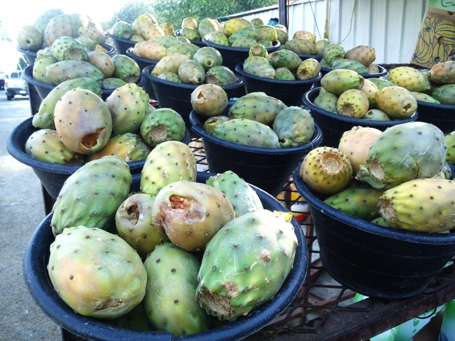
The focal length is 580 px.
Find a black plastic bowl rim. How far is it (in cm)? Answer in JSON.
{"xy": [55, 167], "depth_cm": 64.1}
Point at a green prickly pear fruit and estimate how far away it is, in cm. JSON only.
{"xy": [246, 263], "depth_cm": 46.8}
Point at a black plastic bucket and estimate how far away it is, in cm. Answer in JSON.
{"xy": [51, 169], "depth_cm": 64.1}
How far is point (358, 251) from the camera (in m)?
0.574
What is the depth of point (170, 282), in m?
0.482
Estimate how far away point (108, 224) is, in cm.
54.6
